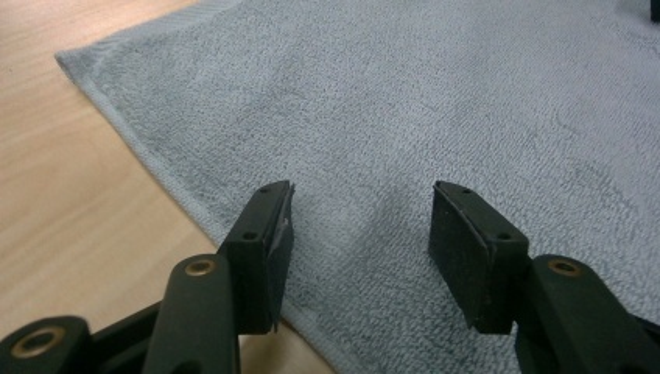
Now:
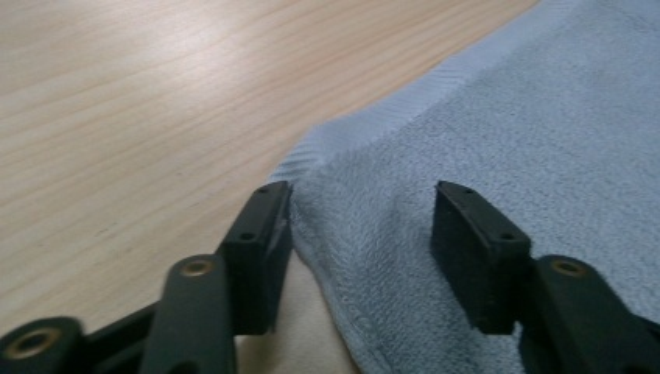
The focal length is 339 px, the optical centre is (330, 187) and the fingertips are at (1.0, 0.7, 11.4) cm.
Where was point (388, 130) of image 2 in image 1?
[200, 20]
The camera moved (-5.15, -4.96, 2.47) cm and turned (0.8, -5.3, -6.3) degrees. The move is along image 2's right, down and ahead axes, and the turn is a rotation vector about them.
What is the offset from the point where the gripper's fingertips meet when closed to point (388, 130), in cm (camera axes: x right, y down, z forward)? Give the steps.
Match in image 1: (200, 20)
Lens distortion: small
Corrected for the turn = (200, 20) rotated by (-0.8, 5.3, 6.3) degrees = (253, 19)
Parallax in x = 253 − 388 = -135 px
Pixels from centre = 253 − 330 = -77 px
Depth = (focal length × move right − pixels from centre × move ahead) / parallax = (339 × (-5.15) − (-77) × 2.47) / (-135) = (-1745.85 − (-190.19)) / (-135) = -1555.66 / (-135) = 11.5 cm
Right of the camera = (x − centre x) × depth / focal length = (388 − 330) × 11.5 / 339 = 2.0 cm
Down from the camera = (y − centre y) × depth / focal length = (130 − 187) × 11.5 / 339 = -1.9 cm
Offset = (right, down, depth) − fingertips = (2.0, -1.9, 11.5) − (1.0, 0.7, 11.4) = (1.0, -2.6, 0.1) cm
Between the fingers? no
